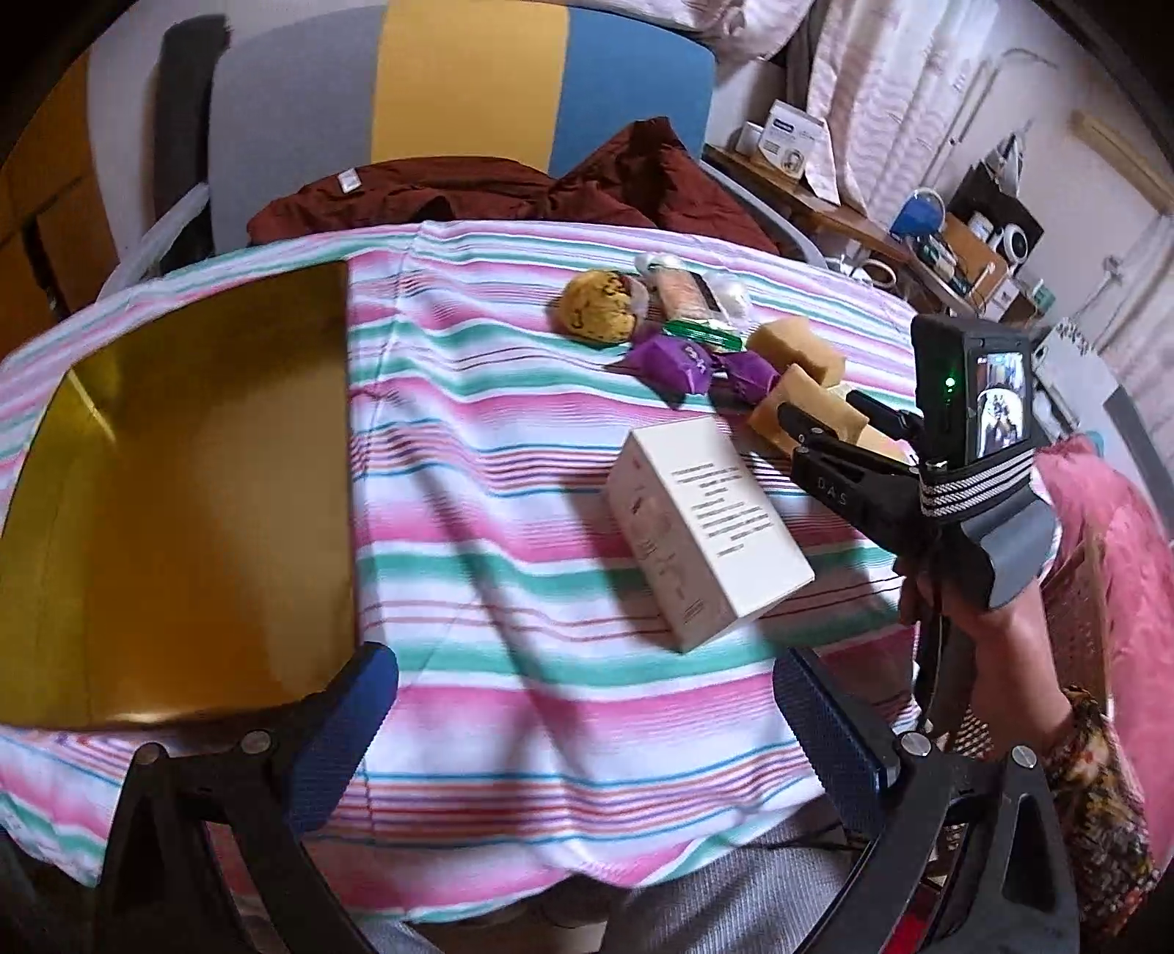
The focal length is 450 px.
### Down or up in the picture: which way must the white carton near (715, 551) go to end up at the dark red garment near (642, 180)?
Up

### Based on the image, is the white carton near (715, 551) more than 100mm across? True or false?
False

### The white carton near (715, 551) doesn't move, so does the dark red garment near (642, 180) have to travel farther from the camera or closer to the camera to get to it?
Closer

